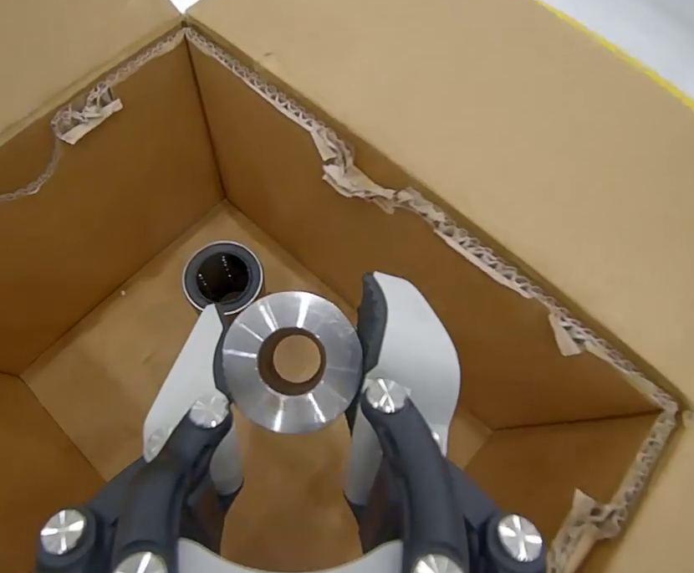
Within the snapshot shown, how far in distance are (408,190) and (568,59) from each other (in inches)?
4.24

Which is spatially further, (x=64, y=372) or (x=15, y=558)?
(x=64, y=372)

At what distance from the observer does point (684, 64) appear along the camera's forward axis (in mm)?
1519

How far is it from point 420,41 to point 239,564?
32.5 cm

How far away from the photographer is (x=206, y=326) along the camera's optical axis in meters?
0.106

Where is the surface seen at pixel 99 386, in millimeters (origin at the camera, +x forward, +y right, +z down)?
(271, -184, 73)

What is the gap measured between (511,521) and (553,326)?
11.9cm

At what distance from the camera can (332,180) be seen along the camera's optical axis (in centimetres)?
19.9

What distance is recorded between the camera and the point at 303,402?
0.102m

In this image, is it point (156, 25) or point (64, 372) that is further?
point (64, 372)

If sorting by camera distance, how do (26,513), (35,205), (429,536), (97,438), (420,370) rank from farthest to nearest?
1. (97,438)
2. (35,205)
3. (26,513)
4. (420,370)
5. (429,536)

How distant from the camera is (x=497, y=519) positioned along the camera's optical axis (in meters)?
0.072

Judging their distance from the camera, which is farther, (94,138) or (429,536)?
(94,138)

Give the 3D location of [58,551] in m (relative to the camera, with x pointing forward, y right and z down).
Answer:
(0.058, -0.049, 0.045)

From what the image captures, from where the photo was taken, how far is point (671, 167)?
18.9cm

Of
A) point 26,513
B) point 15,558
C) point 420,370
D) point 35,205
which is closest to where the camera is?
point 420,370

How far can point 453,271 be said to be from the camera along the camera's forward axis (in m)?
0.197

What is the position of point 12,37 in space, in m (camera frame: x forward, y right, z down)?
(0.164, -0.152, -0.115)

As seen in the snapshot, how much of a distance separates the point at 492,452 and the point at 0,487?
0.919 ft

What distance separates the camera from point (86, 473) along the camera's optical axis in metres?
0.237

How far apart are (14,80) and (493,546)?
0.248 m

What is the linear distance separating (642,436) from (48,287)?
1.078 ft

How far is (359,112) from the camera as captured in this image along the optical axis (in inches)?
7.55
